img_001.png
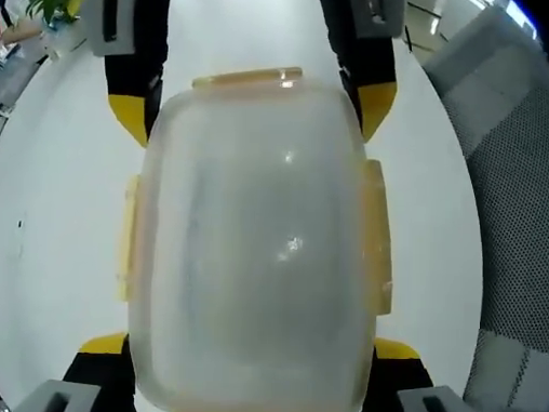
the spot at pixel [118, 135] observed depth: 8.4 inches.
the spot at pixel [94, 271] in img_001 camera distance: 6.5 inches.
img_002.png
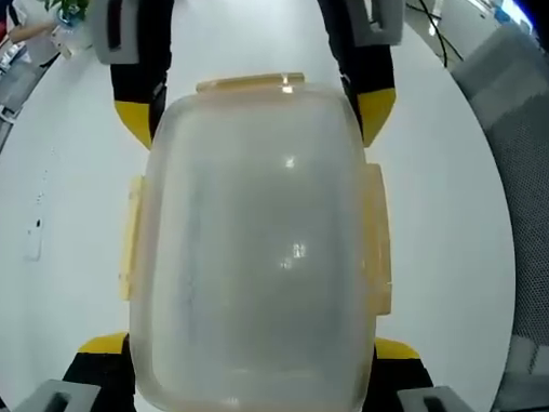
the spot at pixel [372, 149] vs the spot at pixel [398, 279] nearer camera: The spot at pixel [398, 279].
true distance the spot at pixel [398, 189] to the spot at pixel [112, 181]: 10.8 inches.
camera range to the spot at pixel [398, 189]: 6.5 inches.
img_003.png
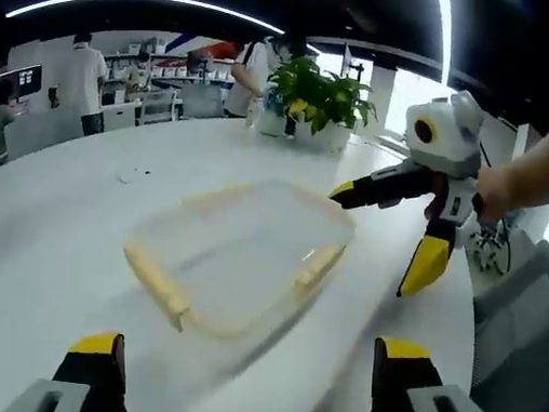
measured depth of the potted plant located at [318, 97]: 26.2 inches.
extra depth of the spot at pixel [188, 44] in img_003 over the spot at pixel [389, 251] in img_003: 130.2 inches.
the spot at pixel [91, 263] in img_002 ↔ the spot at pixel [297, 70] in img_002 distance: 11.7 inches.
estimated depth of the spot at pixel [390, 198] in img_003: 9.5 inches.
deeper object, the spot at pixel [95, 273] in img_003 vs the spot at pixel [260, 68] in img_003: The spot at pixel [260, 68] in img_003.
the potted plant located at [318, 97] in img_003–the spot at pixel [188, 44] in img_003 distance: 180.4 inches.
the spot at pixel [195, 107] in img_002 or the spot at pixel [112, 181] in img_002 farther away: The spot at pixel [112, 181] in img_002.
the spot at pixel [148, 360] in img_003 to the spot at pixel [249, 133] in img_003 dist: 32.4 inches.
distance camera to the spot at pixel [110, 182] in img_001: 7.6 inches.
